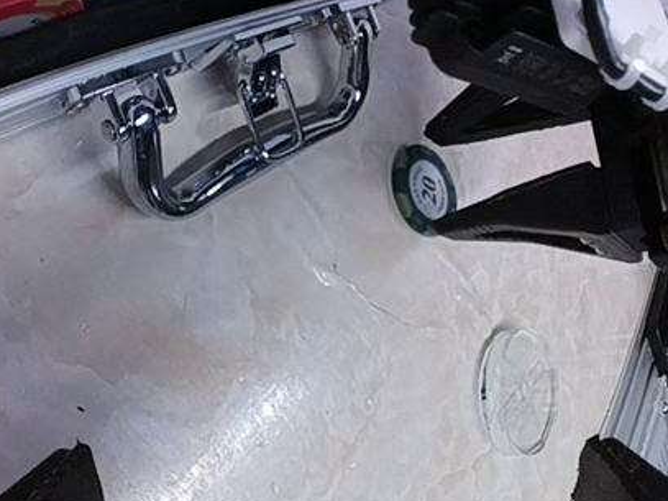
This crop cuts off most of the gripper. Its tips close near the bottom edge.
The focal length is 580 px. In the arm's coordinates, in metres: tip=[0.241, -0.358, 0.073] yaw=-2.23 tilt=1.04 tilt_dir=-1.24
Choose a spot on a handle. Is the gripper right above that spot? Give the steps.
Handle: at (251, 150)
Spot straight below the gripper: (166, 454)
Offset right in the picture: about 0.018 m
Offset up in the picture: about 0.089 m
Picture right, in the arm's axes = (cos(yaw), sin(yaw)) = (cos(-2.23), sin(-2.23)) = (-0.612, -0.790)
Picture up, in the arm's axes = (-sin(yaw), cos(yaw)) = (0.790, -0.612)
Move = offset right * picture right + offset up * picture up = 0.018 * (-0.612, -0.790) + 0.089 * (0.790, -0.612) = (0.059, -0.069) m
New position = tip + move = (0.241, -0.358) + (0.059, -0.069) = (0.300, -0.427) m
Distance to move = sqrt(0.059^2 + (-0.069)^2) = 0.091 m
Lined up (within 0.02 m)? 0.091 >= 0.02, so no
